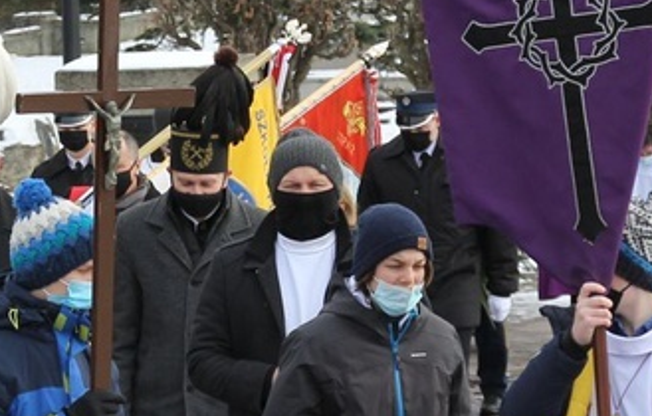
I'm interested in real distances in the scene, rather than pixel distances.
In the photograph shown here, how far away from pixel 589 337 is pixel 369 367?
88 cm

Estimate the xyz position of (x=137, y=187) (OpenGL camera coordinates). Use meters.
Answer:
(-0.79, 0.09, -10.27)

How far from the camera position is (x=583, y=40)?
5.93m

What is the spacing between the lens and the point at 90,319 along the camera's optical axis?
20.3 ft

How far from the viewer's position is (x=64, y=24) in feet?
62.7

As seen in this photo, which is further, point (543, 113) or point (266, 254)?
point (266, 254)

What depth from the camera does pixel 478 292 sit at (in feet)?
41.1

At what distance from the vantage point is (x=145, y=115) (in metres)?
14.7

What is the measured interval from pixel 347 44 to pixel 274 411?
66.2 feet

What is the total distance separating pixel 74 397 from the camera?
613 cm

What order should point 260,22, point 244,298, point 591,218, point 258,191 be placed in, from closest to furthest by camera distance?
point 591,218, point 244,298, point 258,191, point 260,22

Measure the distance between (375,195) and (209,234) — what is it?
454cm

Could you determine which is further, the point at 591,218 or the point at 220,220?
the point at 220,220

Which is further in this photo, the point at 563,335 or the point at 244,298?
the point at 244,298

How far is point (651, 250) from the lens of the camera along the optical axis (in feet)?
19.6

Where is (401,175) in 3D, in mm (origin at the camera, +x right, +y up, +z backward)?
(389, 169, -12744)

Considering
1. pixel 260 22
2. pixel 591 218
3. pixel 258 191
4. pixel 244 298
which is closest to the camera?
pixel 591 218

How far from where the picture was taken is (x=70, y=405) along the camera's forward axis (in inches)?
236

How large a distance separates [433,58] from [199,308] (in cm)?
193

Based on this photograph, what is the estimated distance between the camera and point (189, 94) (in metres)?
6.19

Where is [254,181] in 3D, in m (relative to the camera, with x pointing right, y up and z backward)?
(-0.33, 0.13, -11.54)

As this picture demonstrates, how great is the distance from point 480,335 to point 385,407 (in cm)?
745

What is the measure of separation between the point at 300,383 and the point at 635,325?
39.0 inches
